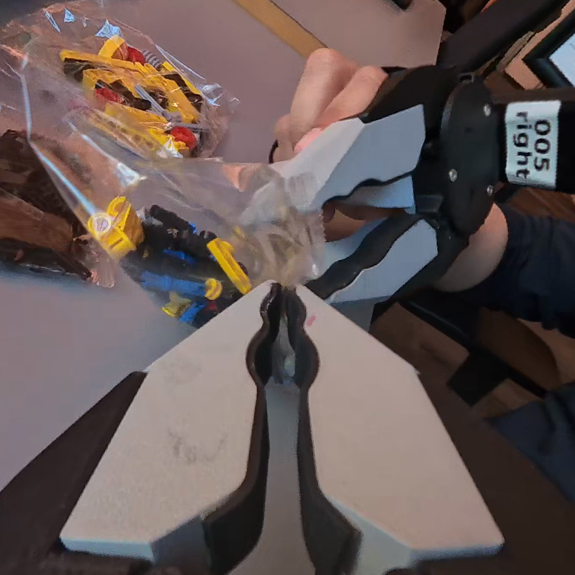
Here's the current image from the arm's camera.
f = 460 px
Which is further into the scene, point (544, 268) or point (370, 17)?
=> Point (370, 17).
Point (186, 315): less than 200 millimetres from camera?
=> Yes.
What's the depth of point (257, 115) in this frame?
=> Roughly 424 millimetres.
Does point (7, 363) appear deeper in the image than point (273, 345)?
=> Yes.
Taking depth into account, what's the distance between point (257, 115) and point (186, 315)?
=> Roughly 310 millimetres.
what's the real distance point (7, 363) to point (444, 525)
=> Roughly 169 millimetres.
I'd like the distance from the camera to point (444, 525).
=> Roughly 64 millimetres.
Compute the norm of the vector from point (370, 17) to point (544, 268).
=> Roughly 603 millimetres.
